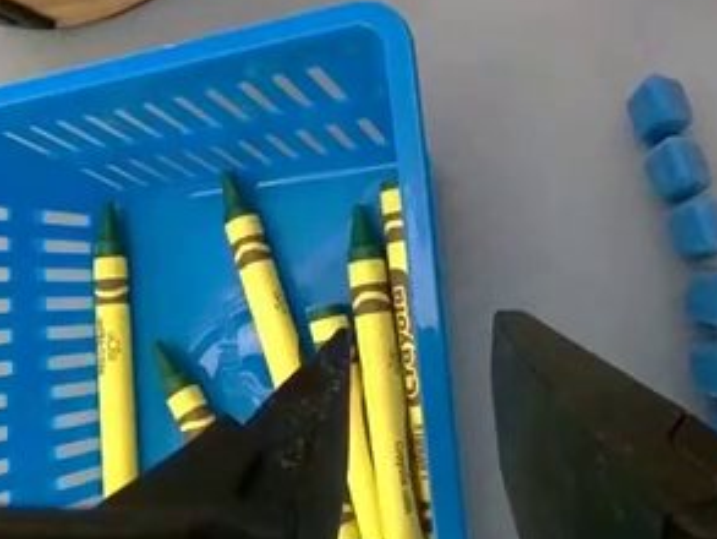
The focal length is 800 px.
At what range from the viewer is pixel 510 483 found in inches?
3.80

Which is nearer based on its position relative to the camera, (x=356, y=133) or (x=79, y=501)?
(x=356, y=133)

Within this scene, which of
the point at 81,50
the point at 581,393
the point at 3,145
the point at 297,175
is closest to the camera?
the point at 581,393

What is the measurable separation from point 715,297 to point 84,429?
0.478 ft

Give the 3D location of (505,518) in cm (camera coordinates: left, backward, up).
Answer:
(-3.1, -17.4, -5.3)

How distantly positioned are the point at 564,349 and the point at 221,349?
11.8 centimetres

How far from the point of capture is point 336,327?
0.600ft

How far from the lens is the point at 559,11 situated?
0.563 feet

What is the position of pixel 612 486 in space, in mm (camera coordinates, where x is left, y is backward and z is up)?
(-22, -70, -18)

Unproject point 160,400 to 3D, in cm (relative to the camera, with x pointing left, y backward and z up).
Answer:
(5.0, -20.0, -3.3)

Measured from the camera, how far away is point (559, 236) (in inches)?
6.73

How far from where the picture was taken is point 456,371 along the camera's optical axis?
17.8 centimetres

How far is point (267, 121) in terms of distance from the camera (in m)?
0.160

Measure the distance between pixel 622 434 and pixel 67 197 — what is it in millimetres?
157

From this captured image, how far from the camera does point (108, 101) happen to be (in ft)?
0.489

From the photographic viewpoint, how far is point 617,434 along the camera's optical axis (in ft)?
0.238

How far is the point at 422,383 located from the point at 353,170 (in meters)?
0.077

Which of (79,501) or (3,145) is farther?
(79,501)

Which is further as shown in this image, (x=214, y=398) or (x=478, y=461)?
(x=214, y=398)

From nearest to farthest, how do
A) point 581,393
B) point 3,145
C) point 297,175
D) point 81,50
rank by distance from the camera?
point 581,393 → point 3,145 → point 297,175 → point 81,50

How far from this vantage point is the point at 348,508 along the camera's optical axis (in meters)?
0.179

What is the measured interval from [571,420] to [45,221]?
15.1cm

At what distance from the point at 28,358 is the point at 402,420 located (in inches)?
3.46
